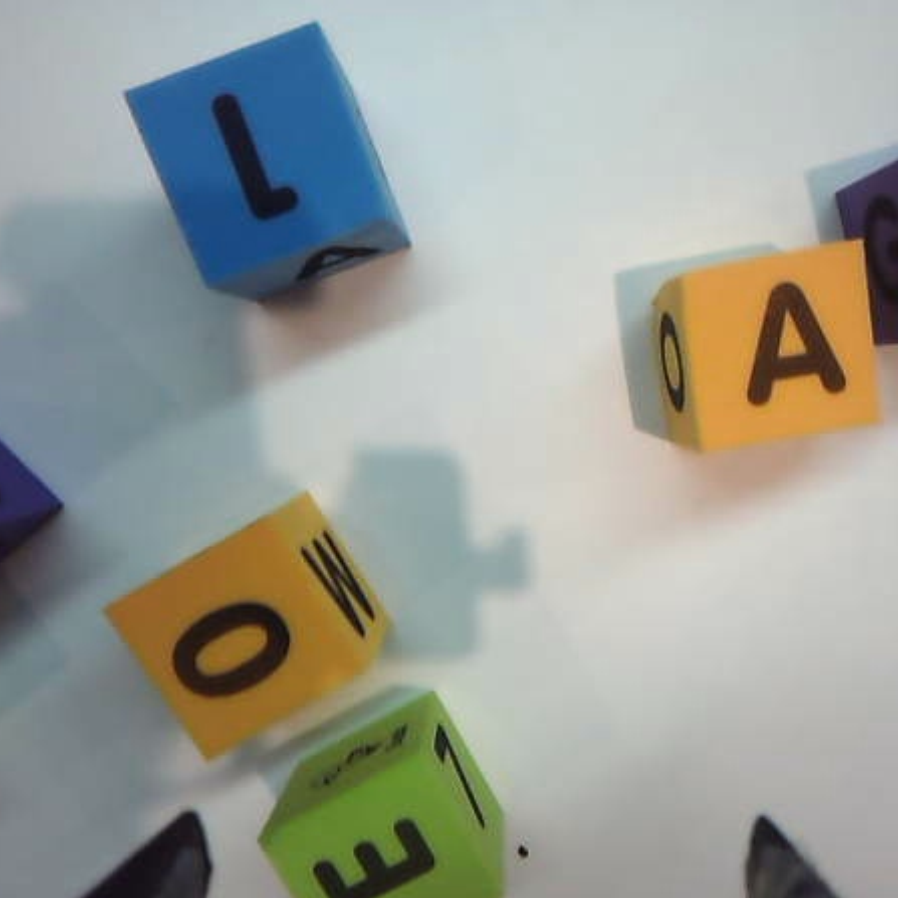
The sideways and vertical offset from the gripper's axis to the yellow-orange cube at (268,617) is 0.070m to the left and 0.069m down.
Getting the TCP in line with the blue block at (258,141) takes 0.068m to the left and 0.044m up.
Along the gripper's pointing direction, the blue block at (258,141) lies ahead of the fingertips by 0.173m.
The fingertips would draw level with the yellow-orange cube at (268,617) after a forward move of 0.130m.
